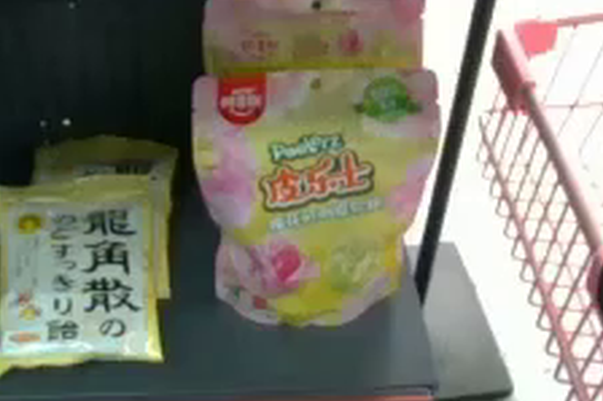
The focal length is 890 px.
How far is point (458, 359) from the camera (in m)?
1.315
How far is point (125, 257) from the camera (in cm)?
71.2
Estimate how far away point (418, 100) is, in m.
0.599
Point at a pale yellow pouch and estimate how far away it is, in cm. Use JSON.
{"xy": [79, 316], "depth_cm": 68.1}
